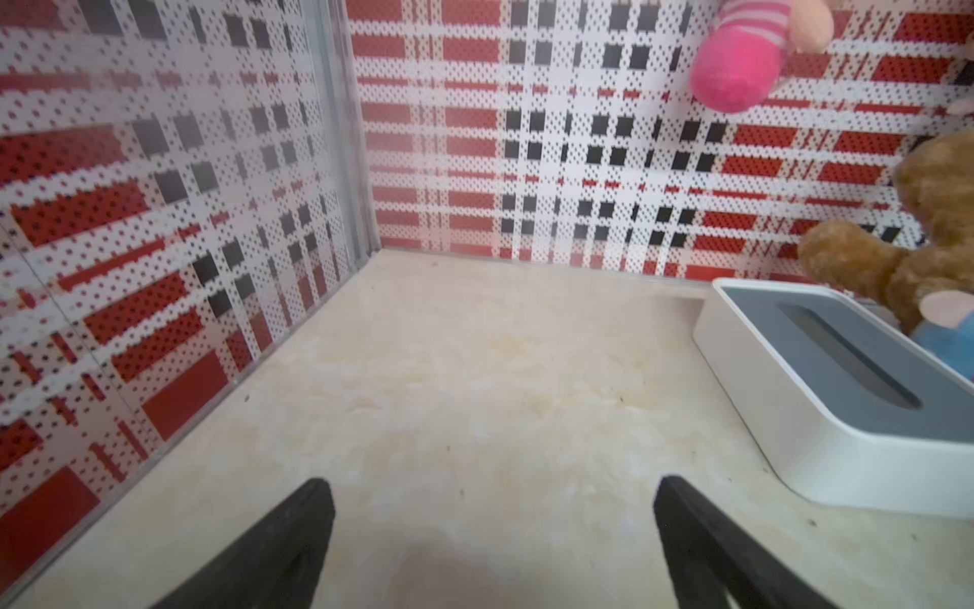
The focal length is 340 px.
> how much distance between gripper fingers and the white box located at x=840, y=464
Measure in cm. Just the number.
23.3
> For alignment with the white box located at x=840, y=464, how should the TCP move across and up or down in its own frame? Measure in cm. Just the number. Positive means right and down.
[20.5, 8.3]
